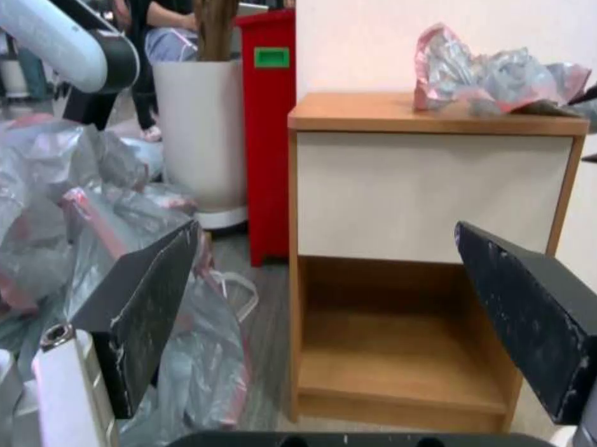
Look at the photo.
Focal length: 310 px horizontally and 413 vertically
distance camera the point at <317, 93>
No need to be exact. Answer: Approximately 28 inches.
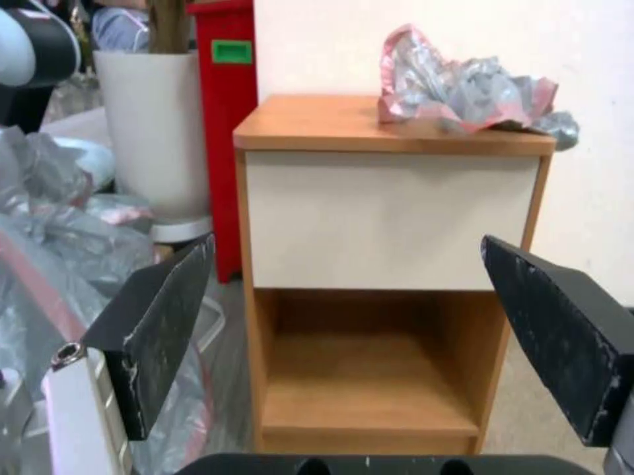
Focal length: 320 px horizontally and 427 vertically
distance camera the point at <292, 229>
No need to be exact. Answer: Approximately 16 inches.
